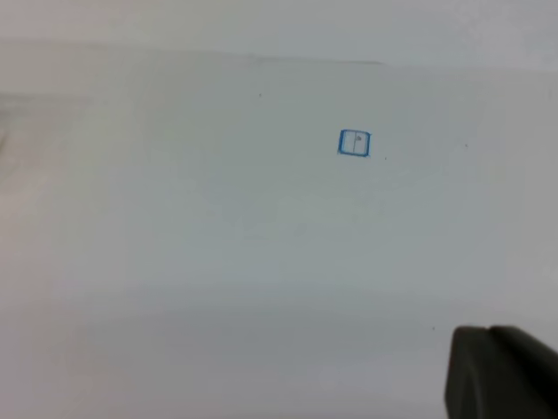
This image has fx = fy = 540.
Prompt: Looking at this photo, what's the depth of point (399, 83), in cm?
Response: ~53.2cm

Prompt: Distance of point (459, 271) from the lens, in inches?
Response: ~13.7in

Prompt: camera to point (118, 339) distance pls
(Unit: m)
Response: ~0.281m

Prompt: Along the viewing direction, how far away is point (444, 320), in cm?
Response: ~31.7cm

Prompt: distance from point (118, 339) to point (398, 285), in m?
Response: ~0.167m

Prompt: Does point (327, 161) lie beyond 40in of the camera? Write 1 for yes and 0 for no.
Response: 0

